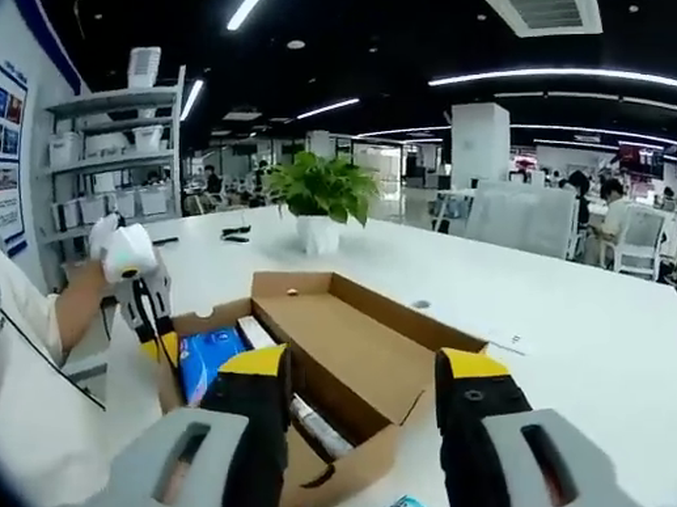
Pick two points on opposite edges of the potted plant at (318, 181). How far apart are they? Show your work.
Real size ≈ 26.0 cm
Edges: (300, 152), (345, 223)
Apparent size = √((345 − 300)² + (223 − 152)²) = 84 px
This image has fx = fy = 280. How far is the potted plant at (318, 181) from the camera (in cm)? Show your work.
Depth = focal length × real size ÷ apparent size = 280 × 26.0 ÷ 84 = 86.7 cm
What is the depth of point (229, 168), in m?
5.267
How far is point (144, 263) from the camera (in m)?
0.258
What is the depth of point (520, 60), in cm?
261.4
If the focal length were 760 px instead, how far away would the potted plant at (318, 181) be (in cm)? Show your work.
Depth = focal length × real size ÷ apparent size = 760 × 26.0 ÷ 84 = 235.2 cm
